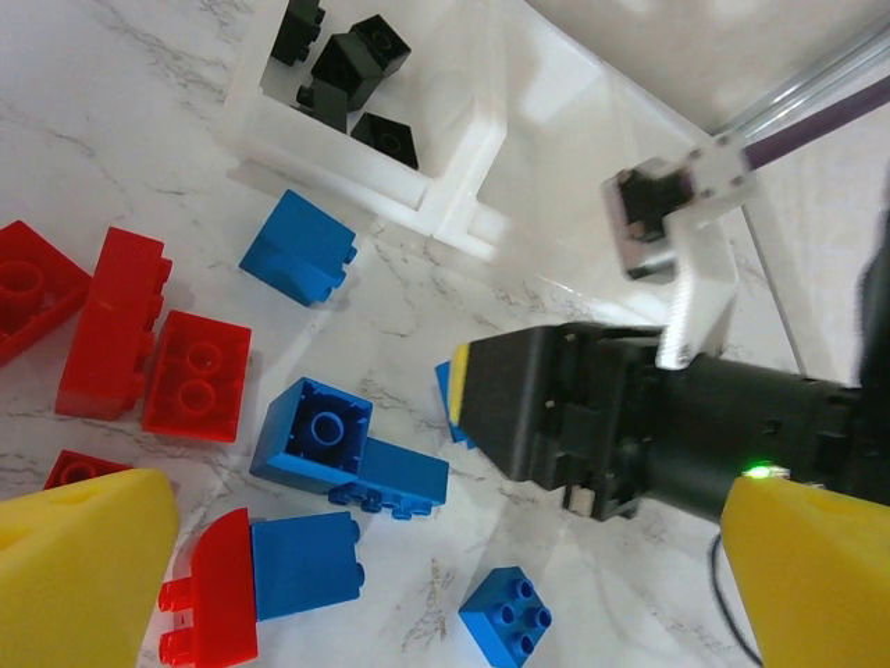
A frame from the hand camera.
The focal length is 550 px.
Prompt: Quick check: is the blue lego seen at (301,249) narrow enough for fingers that open to 0.087 m? Reply YES or NO.
Response: YES

Prompt: quick one: does the red lego seen at (45,285) move right or left to get to the blue lego seen at (301,249)?
Response: right

Prompt: The red lego seen at (45,285) is where the blue brick seen at (308,569) has to end up. Which way does it move, left or right?
Response: left

Prompt: Compared with 0.05 m, is the blue brick seen at (308,569) wider? Reply YES or NO.
Response: NO

Prompt: The small black block seen at (387,135) is where the red lego seen at (45,285) has to end up. Which way does it move, left or right?
Response: right

